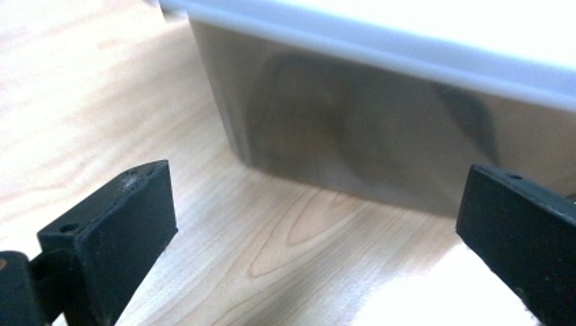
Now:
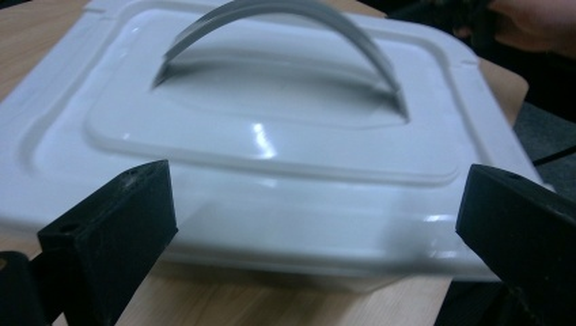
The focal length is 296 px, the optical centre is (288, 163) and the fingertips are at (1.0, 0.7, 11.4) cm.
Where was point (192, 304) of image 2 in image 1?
[286, 208]
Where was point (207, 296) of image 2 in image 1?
[305, 200]
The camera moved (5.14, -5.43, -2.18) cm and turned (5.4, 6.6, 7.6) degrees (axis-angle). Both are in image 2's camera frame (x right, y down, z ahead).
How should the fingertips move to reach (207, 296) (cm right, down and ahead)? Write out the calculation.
In image 1: (305, 200)
Lens distortion: small
Without the rotation = (305, 200) rotated by (-5.4, -6.6, -7.6) degrees = (278, 228)
Parallax in x = 278 - 207 = 71 px
Pixels from centre = 278 - 288 = -10 px
Depth = (focal length × move right - pixels from centre × move ahead) / parallax = (296 × 5.14 - (-10) × (-2.18)) / 71 = (1521.44 - 21.8) / 71 = 1499.64 / 71 = 21.1 cm
Right of the camera = (x - centre x) × depth / focal length = (207 - 288) × 21.1 / 296 = -5.8 cm
Down from the camera = (y - centre y) × depth / focal length = (296 - 163) × 21.1 / 296 = 9.5 cm
From the fingertips = (right, down, depth) - fingertips = (-5.8, 9.5, 21.1) - (1.0, 0.7, 11.4) = (-6.8, 8.8, 9.7) cm
Between the fingers? no
